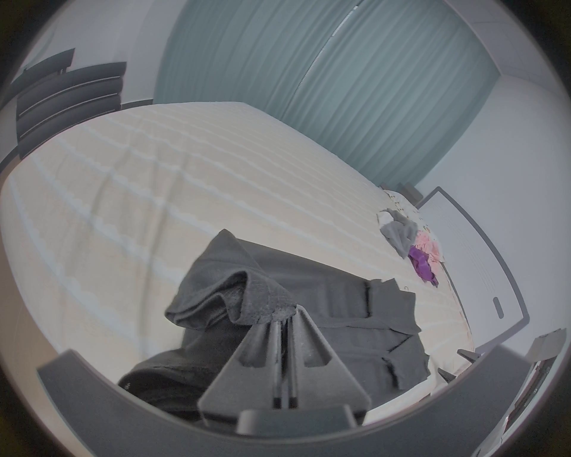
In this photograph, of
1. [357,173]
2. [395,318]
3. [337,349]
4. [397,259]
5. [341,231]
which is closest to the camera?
[337,349]

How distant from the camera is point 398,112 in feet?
3.413

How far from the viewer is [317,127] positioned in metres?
1.311

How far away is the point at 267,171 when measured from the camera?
38.1 cm

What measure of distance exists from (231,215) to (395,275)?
1.506 feet

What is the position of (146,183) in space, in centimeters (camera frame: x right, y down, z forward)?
(-21.1, -7.0, 17.9)

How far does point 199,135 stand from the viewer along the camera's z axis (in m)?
0.343

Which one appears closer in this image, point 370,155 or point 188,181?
point 188,181

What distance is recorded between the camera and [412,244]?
1.682 ft

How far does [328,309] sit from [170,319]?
190 mm

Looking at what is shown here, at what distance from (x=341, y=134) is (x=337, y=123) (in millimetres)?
108

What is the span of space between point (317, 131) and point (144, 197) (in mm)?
1564

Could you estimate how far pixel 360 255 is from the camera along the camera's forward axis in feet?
1.140

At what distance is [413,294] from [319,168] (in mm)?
575

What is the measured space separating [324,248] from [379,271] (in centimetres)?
18.4

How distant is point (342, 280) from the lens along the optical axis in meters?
0.243

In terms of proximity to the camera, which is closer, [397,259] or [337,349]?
[337,349]

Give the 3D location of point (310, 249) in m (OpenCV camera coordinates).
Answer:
(0.045, 0.036, 0.271)

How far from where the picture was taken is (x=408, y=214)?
1.006 meters

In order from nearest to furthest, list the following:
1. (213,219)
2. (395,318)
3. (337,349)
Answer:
1. (337,349)
2. (213,219)
3. (395,318)

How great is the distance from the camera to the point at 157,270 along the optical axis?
5.14 inches

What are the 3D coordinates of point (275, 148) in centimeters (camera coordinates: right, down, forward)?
(-3.6, -29.4, 52.5)
